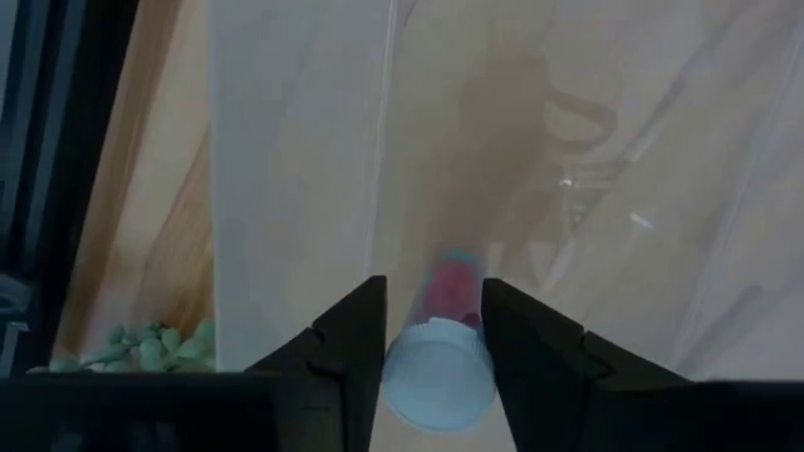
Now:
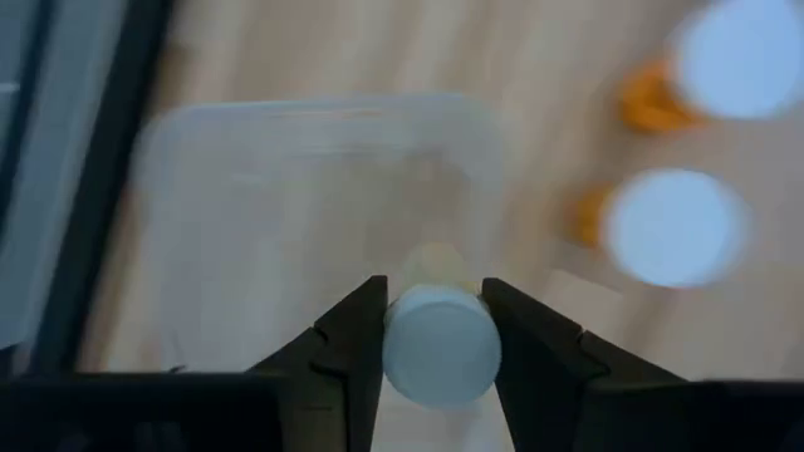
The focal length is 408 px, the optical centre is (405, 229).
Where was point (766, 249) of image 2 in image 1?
out of view
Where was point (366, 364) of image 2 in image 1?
on the gripper
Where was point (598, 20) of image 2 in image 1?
out of view
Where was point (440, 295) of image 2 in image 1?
moved
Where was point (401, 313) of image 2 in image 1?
moved
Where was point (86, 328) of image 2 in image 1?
[91, 160]
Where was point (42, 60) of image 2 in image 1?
out of view
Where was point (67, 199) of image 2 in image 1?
out of view
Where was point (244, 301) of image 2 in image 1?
[337, 151]
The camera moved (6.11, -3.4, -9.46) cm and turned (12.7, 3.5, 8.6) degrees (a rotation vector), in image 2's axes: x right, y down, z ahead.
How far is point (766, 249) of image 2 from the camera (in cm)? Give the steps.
Same point in image 1: out of view, so can't triangulate
Depth by eye ~ 21.0 cm
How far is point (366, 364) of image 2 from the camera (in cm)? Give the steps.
Same point in image 1: it moves with the camera, so can't triangulate
Depth by eye ~ 7.6 cm
